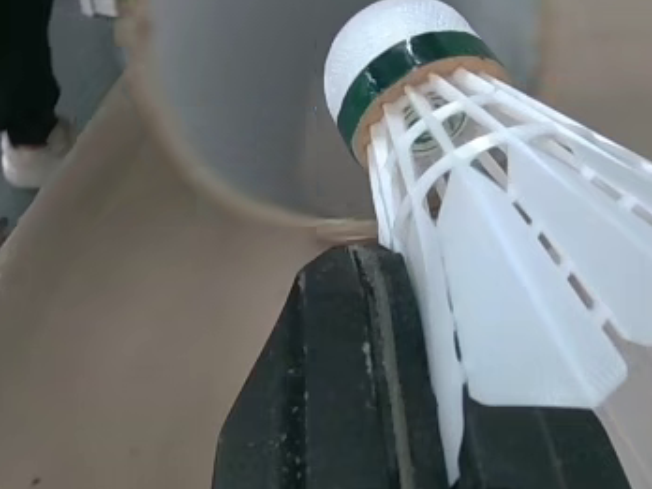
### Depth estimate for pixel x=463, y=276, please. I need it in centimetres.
About 7.1cm from the camera.

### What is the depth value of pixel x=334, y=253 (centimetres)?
It's about 8.0cm away.

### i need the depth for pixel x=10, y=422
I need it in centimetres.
Depth: 21.6cm.

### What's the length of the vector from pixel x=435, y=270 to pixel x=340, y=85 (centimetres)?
Estimated: 4.8cm.

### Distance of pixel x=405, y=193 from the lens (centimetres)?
About 8.9cm.

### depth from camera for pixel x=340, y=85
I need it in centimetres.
About 11.2cm from the camera.

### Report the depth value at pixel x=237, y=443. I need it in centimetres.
That's 6.2cm.

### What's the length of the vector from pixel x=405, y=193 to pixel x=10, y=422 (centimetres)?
Just about 17.2cm.

